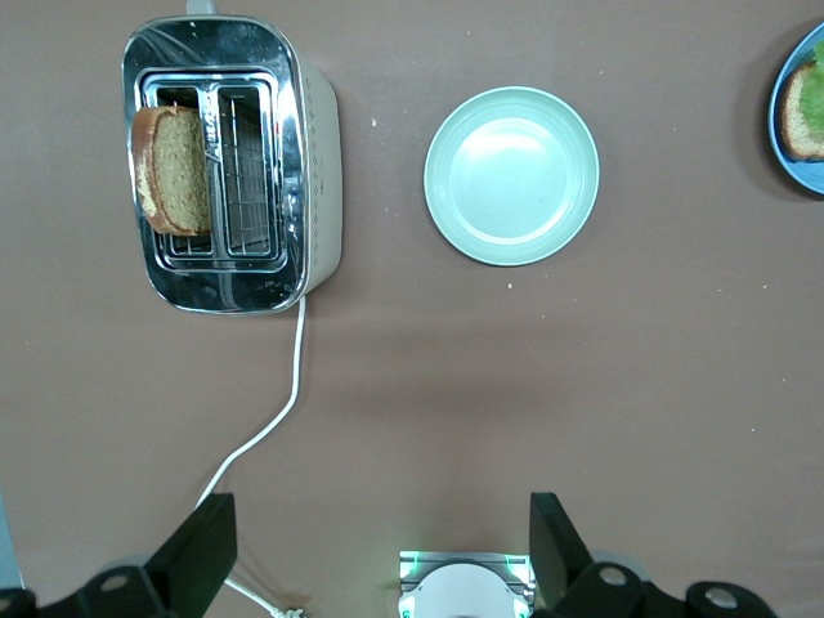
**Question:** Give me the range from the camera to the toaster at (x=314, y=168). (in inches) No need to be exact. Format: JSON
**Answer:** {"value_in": 18}

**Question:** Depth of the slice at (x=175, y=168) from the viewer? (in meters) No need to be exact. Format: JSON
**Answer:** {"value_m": 0.41}

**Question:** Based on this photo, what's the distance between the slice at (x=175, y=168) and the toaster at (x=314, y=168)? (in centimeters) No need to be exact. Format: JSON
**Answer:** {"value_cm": 12}

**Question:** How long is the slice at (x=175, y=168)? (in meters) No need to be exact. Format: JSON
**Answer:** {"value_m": 0.10}

